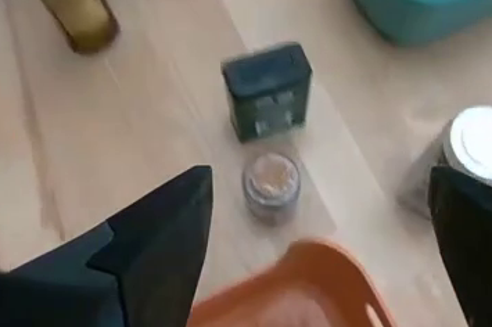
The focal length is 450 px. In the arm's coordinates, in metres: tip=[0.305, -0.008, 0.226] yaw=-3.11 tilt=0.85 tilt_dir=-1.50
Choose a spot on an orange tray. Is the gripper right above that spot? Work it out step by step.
Orange tray: pixel (308, 308)
Where the gripper would land: (309, 282)
Gap right in the picture ≈ -0.002 m
Gap up in the picture ≈ -0.016 m
Picture right, in the arm's axes = (cos(yaw), sin(yaw)) = (cos(-3.11), sin(-3.11)) = (-1.000, -0.032)
Picture up, in the arm's axes = (-sin(yaw), cos(yaw)) = (0.032, -1.000)
Move = gap right × picture right + gap up × picture up = -0.002 × (-1.000, -0.032) + (-0.016) × (0.032, -1.000) = (0.001, 0.016) m
New position = tip + move = (0.305, -0.008) + (0.001, 0.016) = (0.306, 0.008) m
Distance to move = √(0.001² + 0.016²) = 0.016 m
Lined up (within 0.02 m)? 0.016 < 0.02, so yes
